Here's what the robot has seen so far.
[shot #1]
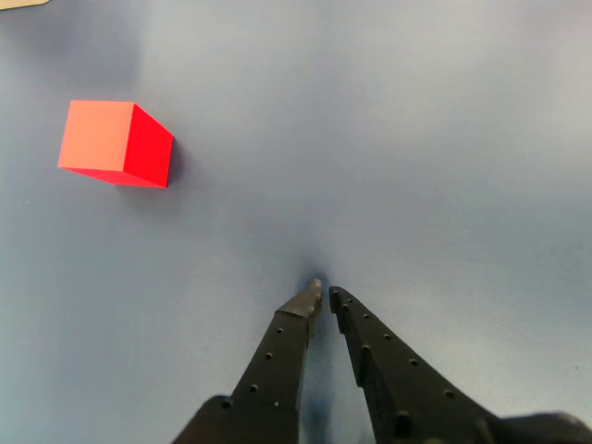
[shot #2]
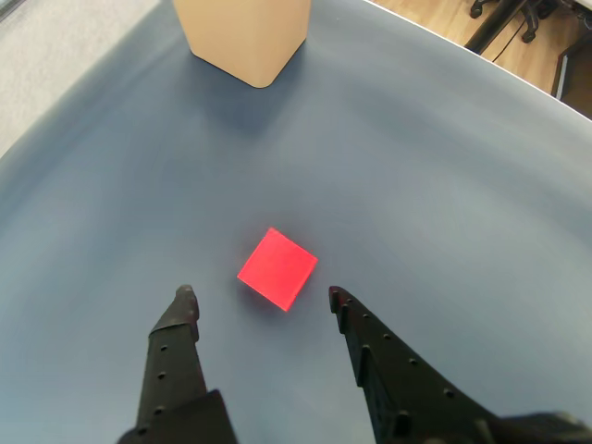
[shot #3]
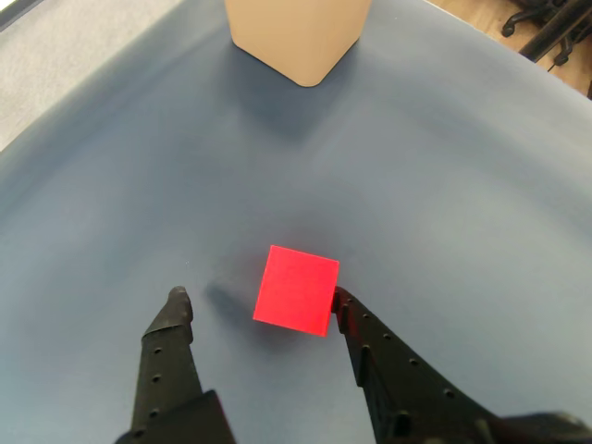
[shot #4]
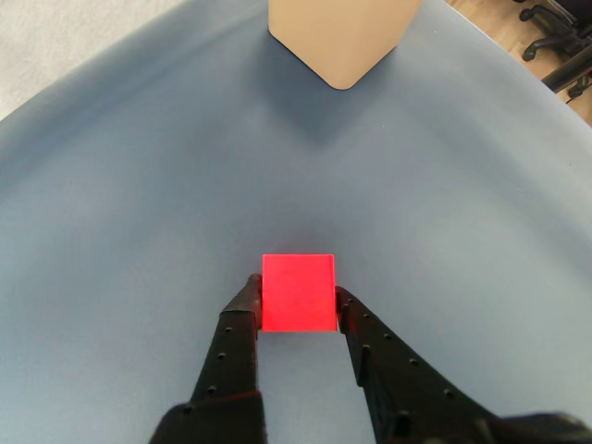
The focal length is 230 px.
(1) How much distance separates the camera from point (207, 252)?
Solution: Around 0.154 meters
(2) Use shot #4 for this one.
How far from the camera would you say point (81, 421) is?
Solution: Around 0.131 meters
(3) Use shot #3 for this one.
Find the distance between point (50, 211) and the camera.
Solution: Around 0.145 meters
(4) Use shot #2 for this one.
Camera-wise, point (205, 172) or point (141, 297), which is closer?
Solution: Point (141, 297)
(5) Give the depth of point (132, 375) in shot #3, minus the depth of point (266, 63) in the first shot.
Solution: -0.022 meters
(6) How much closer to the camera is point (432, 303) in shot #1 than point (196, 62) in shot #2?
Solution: 0.107 meters
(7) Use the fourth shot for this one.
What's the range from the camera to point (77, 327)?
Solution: Around 0.137 meters
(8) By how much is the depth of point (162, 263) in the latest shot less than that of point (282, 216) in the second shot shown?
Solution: 0.055 meters
